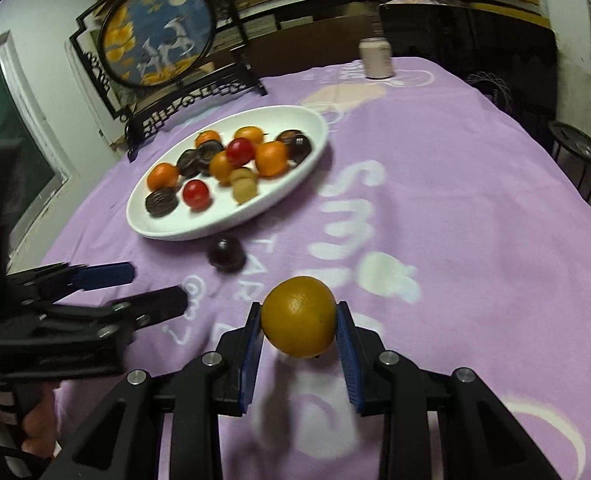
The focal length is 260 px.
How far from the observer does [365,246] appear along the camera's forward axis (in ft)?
0.576

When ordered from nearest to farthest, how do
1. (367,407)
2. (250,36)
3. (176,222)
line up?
1. (367,407)
2. (176,222)
3. (250,36)

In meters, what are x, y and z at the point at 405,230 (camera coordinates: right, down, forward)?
(0.079, -0.007, 0.175)

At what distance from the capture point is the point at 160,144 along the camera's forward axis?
51.3cm

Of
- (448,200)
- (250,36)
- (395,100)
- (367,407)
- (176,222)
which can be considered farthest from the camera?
(250,36)

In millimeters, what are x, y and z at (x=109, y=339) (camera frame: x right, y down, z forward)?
(-72, 38, 75)

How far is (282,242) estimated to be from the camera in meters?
0.204

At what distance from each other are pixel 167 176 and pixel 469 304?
0.328 meters

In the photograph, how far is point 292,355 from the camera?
0.349 ft

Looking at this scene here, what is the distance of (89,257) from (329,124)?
1.273 ft

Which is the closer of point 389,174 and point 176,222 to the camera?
point 389,174

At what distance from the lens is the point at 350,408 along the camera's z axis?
108 millimetres

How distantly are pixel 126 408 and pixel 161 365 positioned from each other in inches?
5.04

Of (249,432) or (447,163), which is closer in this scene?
(249,432)

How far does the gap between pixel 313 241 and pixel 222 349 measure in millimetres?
126

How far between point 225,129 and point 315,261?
0.948 feet

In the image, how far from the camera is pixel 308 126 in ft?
0.939

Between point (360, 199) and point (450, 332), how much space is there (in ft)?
0.423

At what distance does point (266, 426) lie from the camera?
4.45 inches

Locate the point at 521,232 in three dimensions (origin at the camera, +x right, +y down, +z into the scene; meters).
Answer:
(0.167, -0.006, 0.137)

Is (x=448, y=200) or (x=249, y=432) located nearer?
(x=249, y=432)

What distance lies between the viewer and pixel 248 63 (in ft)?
1.740

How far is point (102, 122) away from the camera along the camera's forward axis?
1.116m
